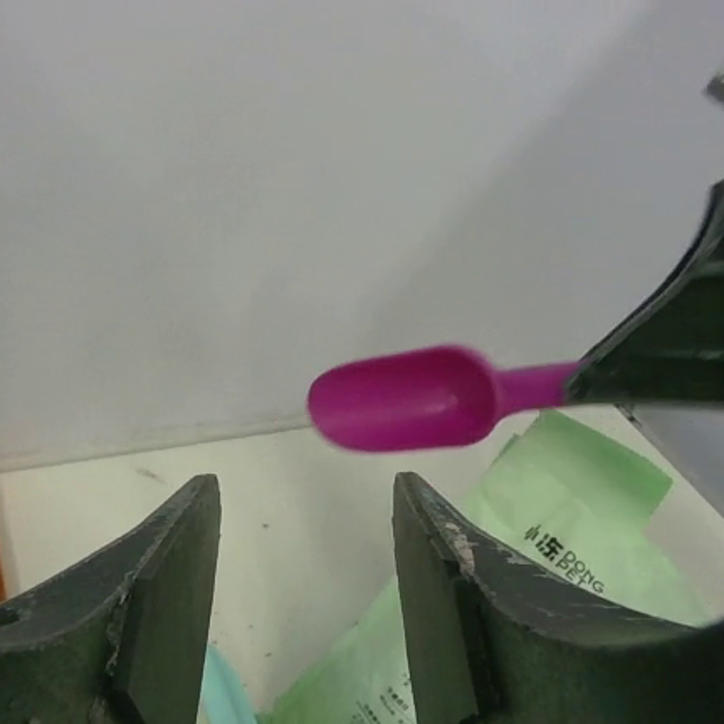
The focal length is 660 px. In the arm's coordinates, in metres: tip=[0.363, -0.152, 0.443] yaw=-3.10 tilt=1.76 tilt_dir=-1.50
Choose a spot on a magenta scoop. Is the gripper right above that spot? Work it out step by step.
Magenta scoop: at (432, 395)
Spot straight below the gripper: below the picture
Error right in the picture: about 0.088 m
Error up in the picture: about 0.186 m
Picture right, in the arm's axes = (cos(yaw), sin(yaw)) = (cos(-3.10), sin(-3.10)) = (-0.999, -0.042)
Picture up, in the arm's axes = (-sin(yaw), cos(yaw)) = (0.042, -0.999)
Move = error right * picture right + error up * picture up = 0.088 * (-0.999, -0.042) + 0.186 * (0.042, -0.999) = (-0.080, -0.190) m
New position = tip + move = (0.363, -0.152) + (-0.080, -0.190) = (0.283, -0.342) m
Distance to move = sqrt((-0.080)^2 + (-0.190)^2) = 0.206 m
Lined up (within 0.02 m)? 0.206 >= 0.02, so no
